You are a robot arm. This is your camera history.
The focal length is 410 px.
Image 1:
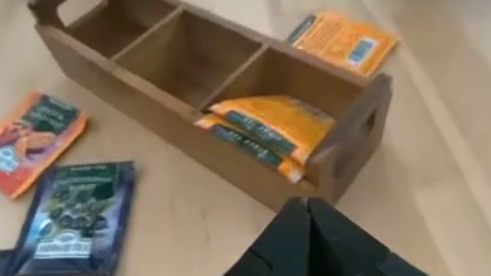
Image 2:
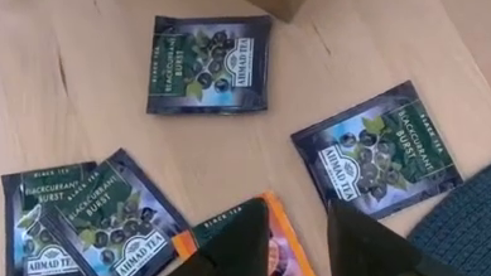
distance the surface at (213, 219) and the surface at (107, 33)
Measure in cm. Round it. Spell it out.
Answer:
fifteen centimetres
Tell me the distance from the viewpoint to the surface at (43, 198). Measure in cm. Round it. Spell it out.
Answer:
twenty-six centimetres
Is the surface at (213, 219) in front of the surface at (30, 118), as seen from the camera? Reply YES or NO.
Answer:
YES
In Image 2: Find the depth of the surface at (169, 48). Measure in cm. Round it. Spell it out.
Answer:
twenty-seven centimetres
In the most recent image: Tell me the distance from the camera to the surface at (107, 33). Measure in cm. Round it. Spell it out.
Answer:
twenty-eight centimetres
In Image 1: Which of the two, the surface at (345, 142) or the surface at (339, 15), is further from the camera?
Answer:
the surface at (339, 15)
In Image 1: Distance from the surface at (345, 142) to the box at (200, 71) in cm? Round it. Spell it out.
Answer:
fifteen centimetres
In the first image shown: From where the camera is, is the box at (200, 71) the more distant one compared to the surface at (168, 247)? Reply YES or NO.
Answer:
YES
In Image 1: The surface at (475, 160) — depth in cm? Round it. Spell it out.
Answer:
twenty-four centimetres
